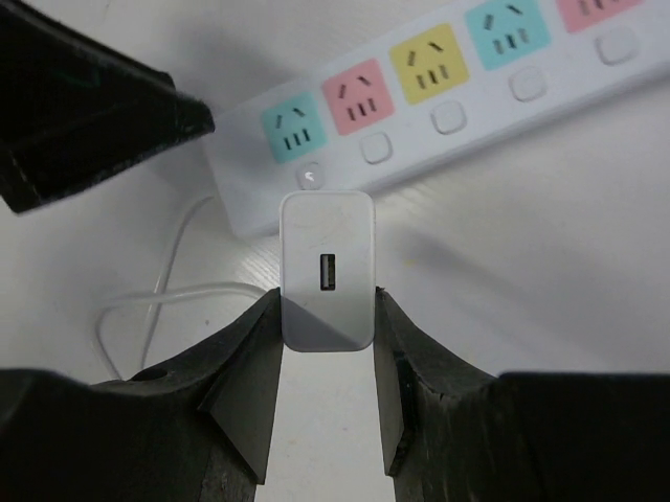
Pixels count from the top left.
[request] If I'm looking through this camera, how far away is the white plug at column 327, row 227? Roughly is fine. Tell me briefly.
[reply] Depth: 13 cm.
[request] how wide the white plug at column 327, row 227 is? Roughly is fine. Tell me briefly.
[reply] About 3 cm across.
[request] What's your best estimate of how long the white plug at column 327, row 227 is? Roughly is fine. Tell me briefly.
[reply] around 5 cm
